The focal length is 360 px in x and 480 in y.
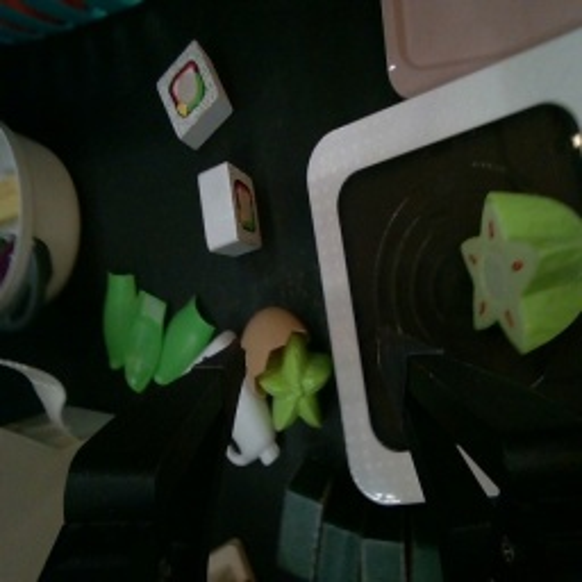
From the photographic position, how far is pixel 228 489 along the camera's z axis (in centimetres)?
24.6

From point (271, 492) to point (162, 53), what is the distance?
0.244 meters

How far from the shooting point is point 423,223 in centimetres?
18.0

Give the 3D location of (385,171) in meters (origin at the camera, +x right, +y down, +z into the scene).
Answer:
(0.048, -0.047, 0.184)

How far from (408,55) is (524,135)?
0.070 meters

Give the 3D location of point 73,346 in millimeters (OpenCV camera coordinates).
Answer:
(-175, 32, 283)

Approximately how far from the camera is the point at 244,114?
0.782 feet

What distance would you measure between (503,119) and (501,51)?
0.037 metres

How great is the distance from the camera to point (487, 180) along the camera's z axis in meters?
0.177

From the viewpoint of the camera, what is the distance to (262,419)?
0.220 meters

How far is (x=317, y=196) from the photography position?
19.1cm

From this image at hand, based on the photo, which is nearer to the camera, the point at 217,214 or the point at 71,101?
the point at 217,214

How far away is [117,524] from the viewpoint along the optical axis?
0.070 m

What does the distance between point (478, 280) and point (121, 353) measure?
236 millimetres

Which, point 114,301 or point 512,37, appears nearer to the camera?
point 512,37

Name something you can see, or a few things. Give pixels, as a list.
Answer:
- starfruit (528, 267)

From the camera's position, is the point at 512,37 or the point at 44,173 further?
the point at 44,173

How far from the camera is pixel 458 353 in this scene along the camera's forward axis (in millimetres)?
179
